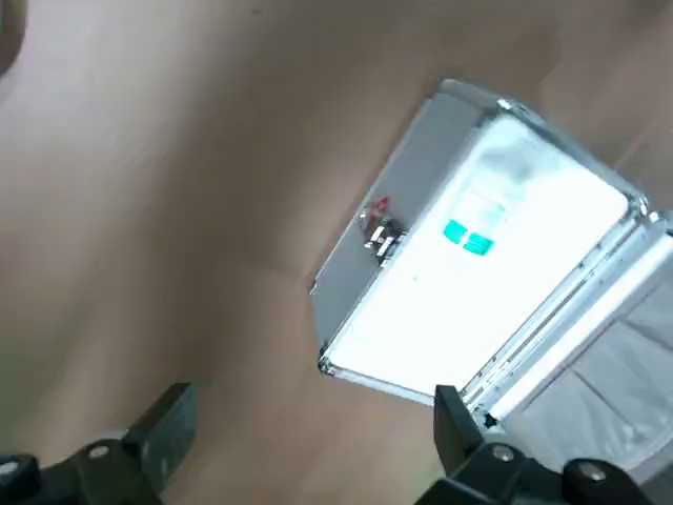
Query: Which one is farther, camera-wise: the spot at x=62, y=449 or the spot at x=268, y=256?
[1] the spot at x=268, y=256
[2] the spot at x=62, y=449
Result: [2] the spot at x=62, y=449
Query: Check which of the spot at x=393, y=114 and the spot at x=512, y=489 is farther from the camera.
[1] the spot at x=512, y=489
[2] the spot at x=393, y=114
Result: [2] the spot at x=393, y=114
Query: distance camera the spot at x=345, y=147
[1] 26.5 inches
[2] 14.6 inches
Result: [2] 14.6 inches
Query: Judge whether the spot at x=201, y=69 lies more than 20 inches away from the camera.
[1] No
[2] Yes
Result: [1] No
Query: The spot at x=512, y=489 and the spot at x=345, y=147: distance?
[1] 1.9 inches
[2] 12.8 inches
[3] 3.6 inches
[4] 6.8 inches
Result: [2] 12.8 inches
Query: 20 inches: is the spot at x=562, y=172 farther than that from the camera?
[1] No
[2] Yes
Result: [1] No
